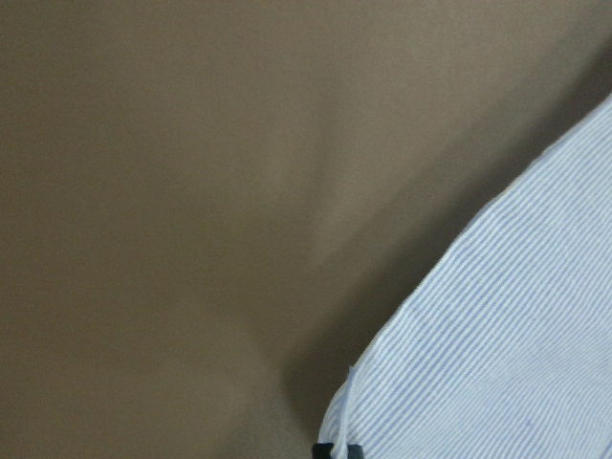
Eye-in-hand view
Operator: Camera distance of pixel <465, 335>, in centimeters? Just the number.
Robot: 17.6
Operator: Camera distance of pixel <463, 237>, in centimeters? Just the number.
Robot: 17.7
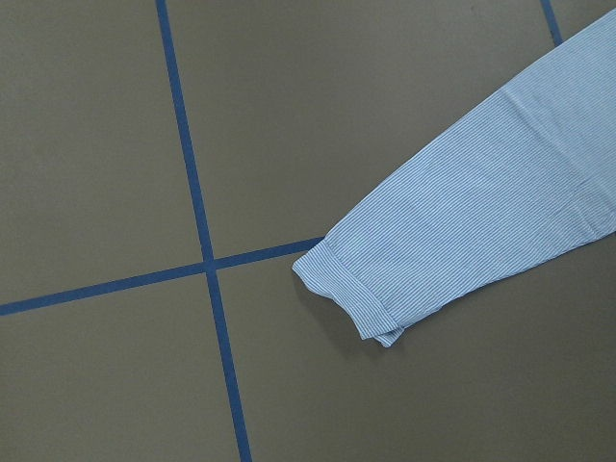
Operator: Camera distance of pixel <145, 39>, in centimeters? Just the number.
Robot: 45.3
Operator: Camera distance of pixel <560, 406>, in centimeters? Just the number.
Robot: 41.4
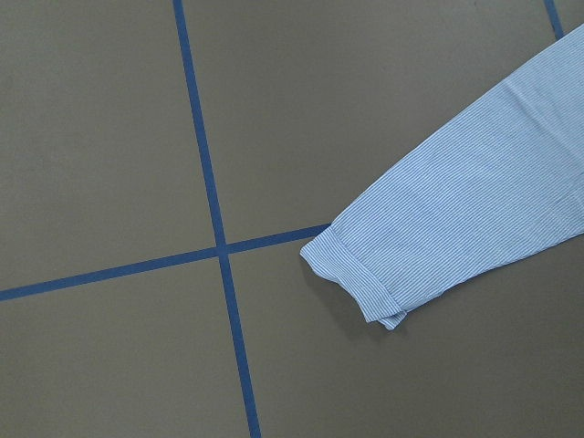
Operator: Camera distance of pixel <14, 303>, in centimeters? Just the number.
Robot: 41.8
Operator: Camera distance of pixel <376, 130>, in centimeters? Just the number.
Robot: 44.2
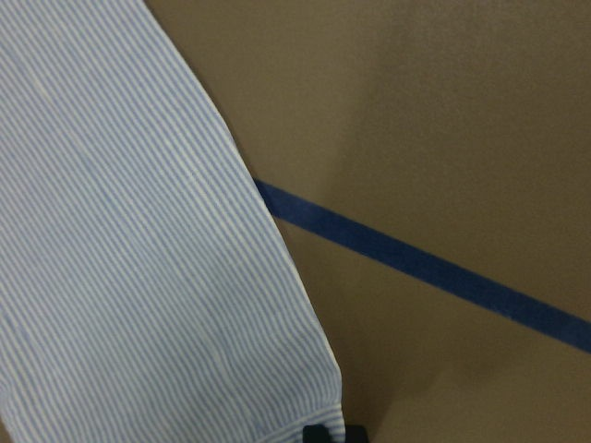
Operator: Camera distance of pixel <376, 300>, in centimeters? Just the number.
Robot: 15.1
Operator: Camera distance of pixel <384, 364>, in centimeters? Just the number.
Robot: 15.3
